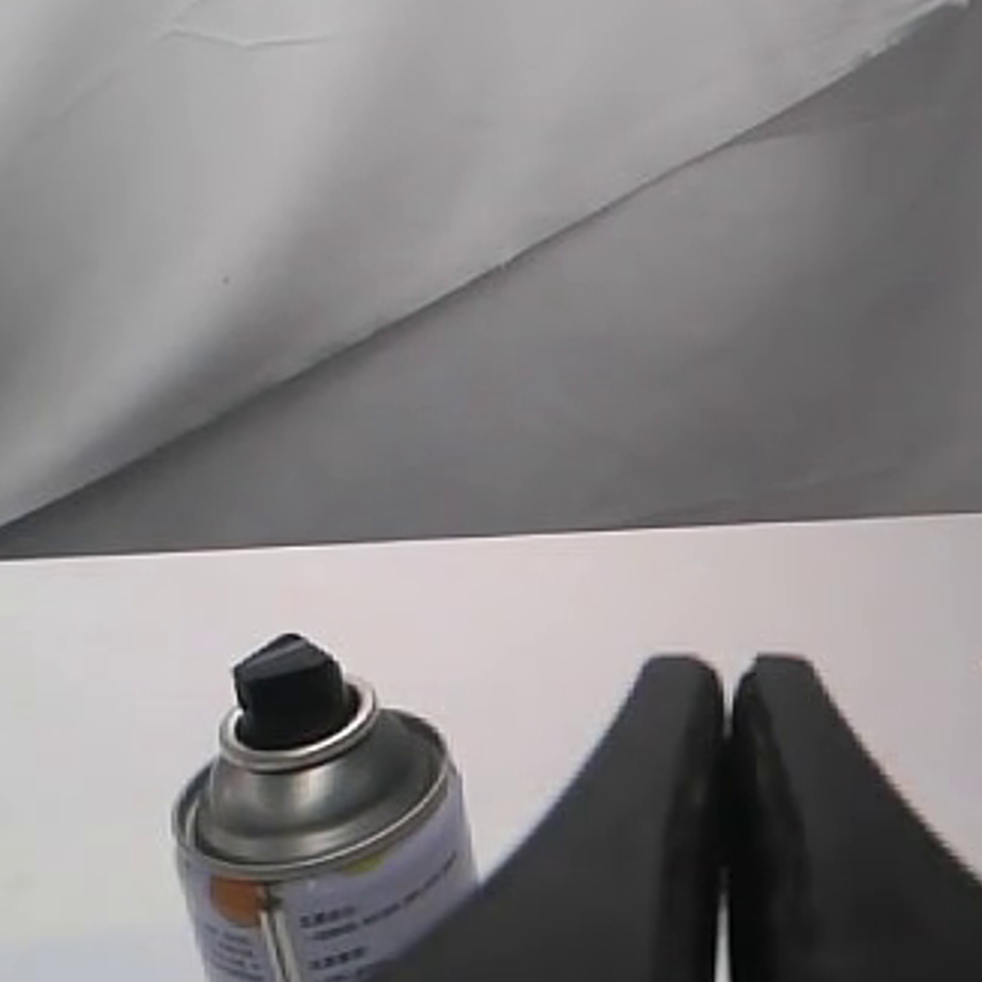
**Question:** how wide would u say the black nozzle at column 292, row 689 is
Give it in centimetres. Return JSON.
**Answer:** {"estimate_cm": 2.2}

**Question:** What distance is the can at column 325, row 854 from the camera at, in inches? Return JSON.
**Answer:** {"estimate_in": 11.4}

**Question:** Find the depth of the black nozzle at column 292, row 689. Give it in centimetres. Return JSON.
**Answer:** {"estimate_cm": 30.0}

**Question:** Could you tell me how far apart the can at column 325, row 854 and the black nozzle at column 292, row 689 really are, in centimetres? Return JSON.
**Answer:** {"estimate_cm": 3.4}

